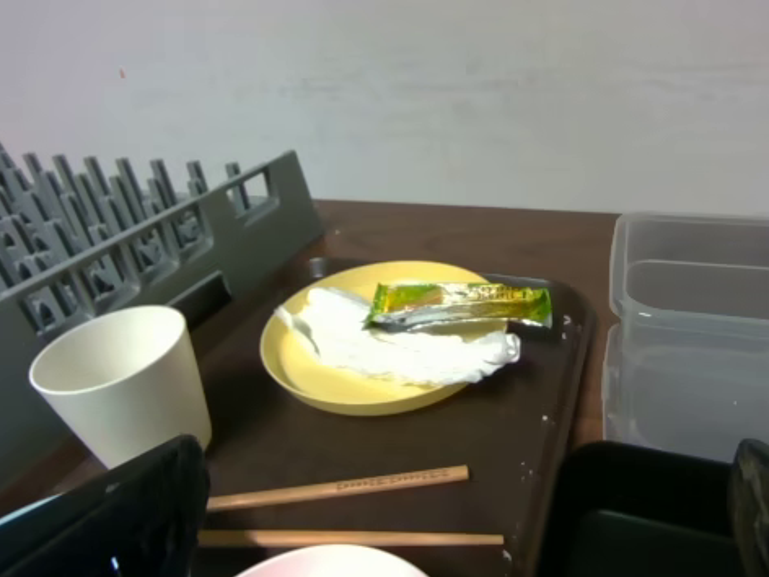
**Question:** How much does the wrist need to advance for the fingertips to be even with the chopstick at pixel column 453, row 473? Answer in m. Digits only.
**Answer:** 0.155

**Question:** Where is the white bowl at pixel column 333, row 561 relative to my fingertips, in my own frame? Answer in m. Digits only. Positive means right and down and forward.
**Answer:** [-0.056, 0.131, 0.088]

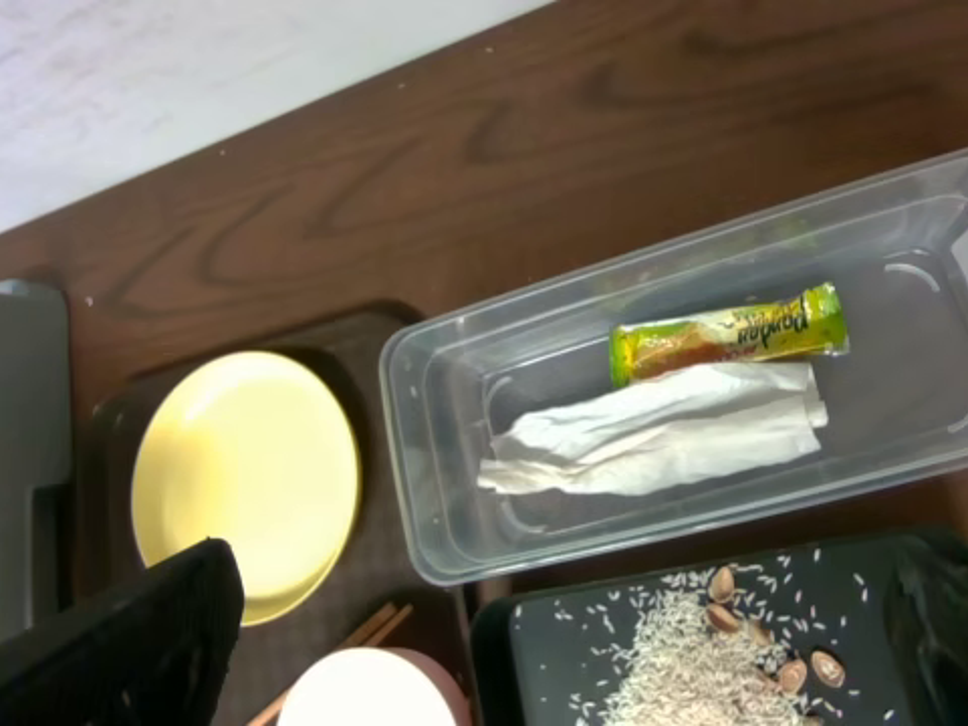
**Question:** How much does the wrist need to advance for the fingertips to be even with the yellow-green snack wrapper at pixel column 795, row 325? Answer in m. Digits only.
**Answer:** 0.267

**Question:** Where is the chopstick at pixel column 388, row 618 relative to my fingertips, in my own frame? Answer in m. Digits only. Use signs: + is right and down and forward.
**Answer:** [-0.110, 0.257, 0.243]

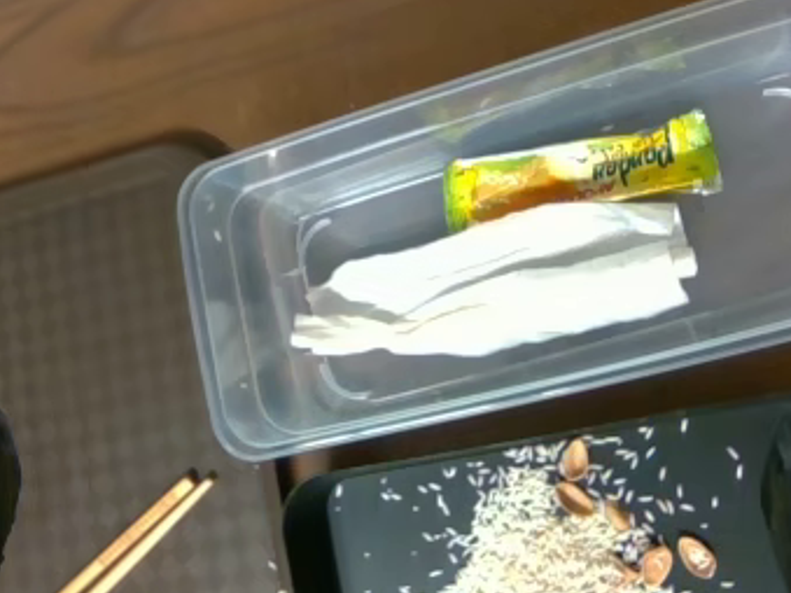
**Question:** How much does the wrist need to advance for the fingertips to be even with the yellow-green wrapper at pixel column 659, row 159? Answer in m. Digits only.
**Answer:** 0.268

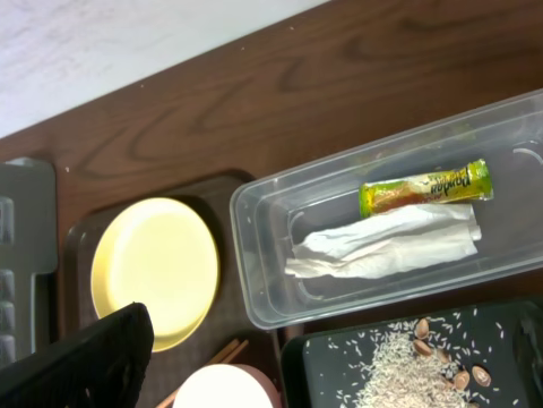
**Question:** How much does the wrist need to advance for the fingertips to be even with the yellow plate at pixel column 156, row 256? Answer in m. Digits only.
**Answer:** 0.327

